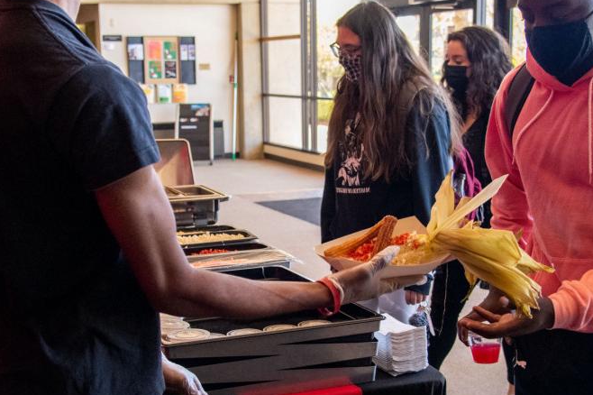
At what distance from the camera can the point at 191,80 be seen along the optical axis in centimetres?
1408

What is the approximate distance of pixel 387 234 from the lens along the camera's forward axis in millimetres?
1765

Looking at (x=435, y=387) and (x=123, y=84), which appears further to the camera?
(x=435, y=387)

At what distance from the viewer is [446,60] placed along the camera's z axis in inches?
153

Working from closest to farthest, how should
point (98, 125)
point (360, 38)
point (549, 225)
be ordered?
point (98, 125)
point (549, 225)
point (360, 38)

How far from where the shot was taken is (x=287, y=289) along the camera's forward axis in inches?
53.2

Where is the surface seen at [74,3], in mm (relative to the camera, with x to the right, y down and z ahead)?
(-342, -298, 1289)

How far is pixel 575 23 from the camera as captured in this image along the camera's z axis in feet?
5.50

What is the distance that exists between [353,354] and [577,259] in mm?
519

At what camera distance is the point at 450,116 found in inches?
117

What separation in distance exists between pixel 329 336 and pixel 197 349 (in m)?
0.29

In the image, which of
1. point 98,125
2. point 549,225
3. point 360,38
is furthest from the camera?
point 360,38

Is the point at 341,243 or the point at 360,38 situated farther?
the point at 360,38

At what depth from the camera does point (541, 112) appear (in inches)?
71.3

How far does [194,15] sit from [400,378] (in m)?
12.7

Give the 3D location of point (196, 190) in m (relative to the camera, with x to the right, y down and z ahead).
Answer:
(-0.44, -0.03, 3.64)

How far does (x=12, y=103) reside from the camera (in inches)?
45.5

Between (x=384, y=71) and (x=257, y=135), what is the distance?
11595 mm

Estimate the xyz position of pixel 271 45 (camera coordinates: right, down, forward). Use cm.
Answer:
(-42, -253, 1403)

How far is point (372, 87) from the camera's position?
2.89 meters

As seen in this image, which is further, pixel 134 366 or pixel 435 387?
pixel 435 387

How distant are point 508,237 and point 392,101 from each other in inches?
56.4

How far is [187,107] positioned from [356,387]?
476 inches
